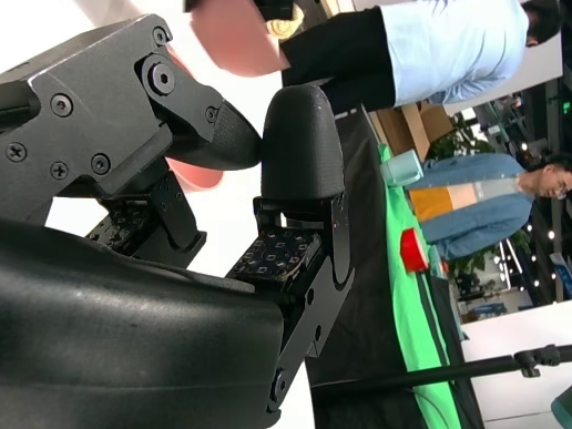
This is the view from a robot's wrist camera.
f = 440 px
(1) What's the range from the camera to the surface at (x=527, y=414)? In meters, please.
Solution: 1.91 m
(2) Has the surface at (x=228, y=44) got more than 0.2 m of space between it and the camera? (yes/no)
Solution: yes
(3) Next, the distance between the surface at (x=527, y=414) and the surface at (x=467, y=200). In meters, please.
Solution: 0.99 m
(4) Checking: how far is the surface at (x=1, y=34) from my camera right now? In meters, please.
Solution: 0.29 m
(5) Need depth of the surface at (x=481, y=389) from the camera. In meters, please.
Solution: 2.04 m
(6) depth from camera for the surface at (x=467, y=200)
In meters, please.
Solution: 2.13 m
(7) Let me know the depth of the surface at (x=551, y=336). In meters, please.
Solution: 1.94 m
